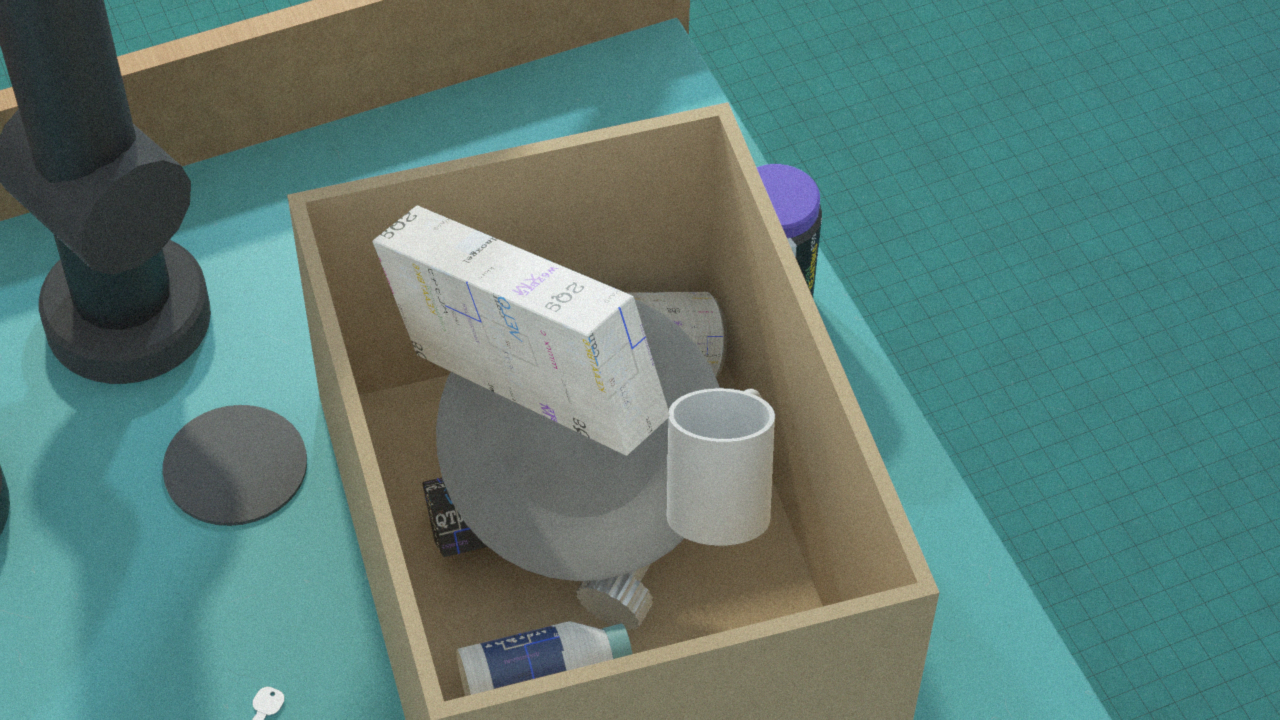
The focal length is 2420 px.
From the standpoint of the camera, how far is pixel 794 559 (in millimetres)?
1663

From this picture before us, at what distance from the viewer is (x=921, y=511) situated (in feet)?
5.55

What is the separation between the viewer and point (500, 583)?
1648 millimetres

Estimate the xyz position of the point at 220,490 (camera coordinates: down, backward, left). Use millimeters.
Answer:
(91, -1691, 293)

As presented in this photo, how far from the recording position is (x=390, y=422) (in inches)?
68.06

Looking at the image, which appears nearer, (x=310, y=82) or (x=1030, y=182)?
(x=310, y=82)

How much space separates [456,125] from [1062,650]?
2.090 ft

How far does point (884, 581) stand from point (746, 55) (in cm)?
160.4

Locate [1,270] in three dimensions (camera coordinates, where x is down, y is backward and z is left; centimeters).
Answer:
(-6.7, -181.3, 47.8)

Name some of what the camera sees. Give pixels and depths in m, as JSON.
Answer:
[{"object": "mug", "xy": [720, 466], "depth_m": 1.501}, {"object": "coaster", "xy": [234, 465], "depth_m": 1.704}]

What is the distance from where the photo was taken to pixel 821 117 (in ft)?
9.61

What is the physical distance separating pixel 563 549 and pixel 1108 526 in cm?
113.1

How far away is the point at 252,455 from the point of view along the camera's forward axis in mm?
1709

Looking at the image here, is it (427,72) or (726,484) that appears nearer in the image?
(726,484)

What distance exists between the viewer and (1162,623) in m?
2.50

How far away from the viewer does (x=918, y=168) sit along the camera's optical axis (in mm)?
2880

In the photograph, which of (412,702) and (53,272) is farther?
(53,272)

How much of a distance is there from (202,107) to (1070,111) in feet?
4.58
